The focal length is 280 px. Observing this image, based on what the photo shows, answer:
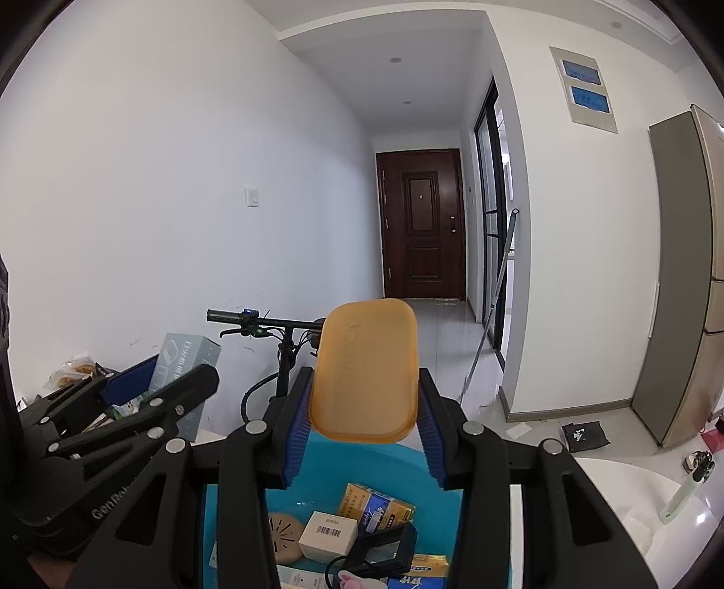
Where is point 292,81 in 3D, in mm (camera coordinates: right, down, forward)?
(-440, -1434, 1346)

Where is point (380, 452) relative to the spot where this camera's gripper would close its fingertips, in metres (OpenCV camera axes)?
(0.022, 0.138, 0.163)

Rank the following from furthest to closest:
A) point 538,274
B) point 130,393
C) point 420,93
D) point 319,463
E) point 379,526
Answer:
point 420,93
point 538,274
point 319,463
point 379,526
point 130,393

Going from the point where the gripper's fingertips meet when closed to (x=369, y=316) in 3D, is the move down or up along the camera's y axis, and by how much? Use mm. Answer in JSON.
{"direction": "up", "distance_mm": 31}

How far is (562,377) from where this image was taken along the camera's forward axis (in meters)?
1.224

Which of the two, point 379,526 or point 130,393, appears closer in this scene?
point 130,393

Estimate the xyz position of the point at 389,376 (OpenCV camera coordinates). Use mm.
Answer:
(10, 25, 94)

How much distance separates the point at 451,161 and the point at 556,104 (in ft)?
8.896

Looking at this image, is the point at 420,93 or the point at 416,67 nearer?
the point at 416,67

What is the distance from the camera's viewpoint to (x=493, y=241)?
7.626ft

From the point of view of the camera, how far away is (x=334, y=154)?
210.4cm

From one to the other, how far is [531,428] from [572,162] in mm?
1430

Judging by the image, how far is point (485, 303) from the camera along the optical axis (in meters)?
2.884

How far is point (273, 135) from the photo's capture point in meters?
1.249

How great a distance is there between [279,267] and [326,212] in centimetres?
78.2

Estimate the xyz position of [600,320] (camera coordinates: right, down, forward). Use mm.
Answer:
(1281, 93, 1078)

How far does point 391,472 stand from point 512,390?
4.615 ft

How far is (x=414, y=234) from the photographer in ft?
12.563

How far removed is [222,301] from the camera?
3.312ft

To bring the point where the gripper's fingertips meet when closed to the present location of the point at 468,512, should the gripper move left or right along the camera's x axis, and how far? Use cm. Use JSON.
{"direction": "right", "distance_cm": 2.1}

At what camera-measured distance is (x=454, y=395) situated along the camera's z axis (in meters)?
1.720

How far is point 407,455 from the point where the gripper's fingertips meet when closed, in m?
0.211

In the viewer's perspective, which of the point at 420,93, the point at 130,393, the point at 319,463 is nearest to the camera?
the point at 130,393

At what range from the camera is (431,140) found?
3.322 metres

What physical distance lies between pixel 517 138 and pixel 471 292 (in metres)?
2.566

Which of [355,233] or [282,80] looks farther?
[355,233]

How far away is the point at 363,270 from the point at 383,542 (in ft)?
9.420
